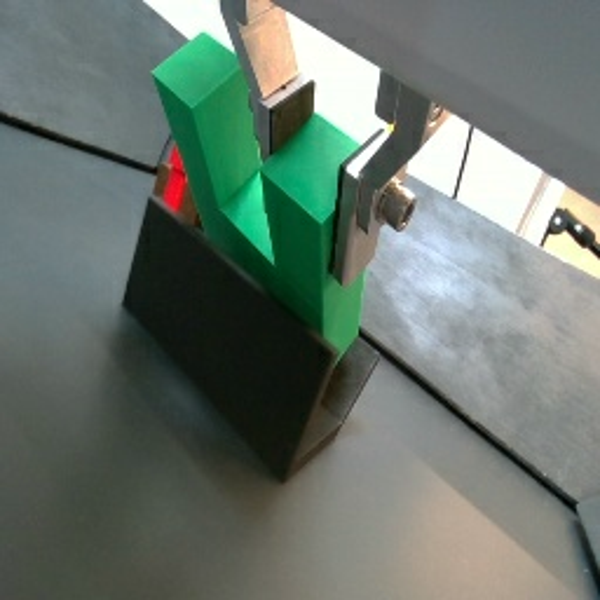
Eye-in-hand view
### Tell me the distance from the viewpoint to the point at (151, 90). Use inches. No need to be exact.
21 inches

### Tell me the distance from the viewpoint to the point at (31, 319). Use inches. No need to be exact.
6 inches

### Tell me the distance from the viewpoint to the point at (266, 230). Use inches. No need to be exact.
7 inches

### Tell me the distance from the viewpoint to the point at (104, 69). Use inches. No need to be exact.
18 inches

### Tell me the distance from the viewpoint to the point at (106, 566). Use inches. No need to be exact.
4 inches

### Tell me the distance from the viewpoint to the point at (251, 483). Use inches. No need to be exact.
6 inches

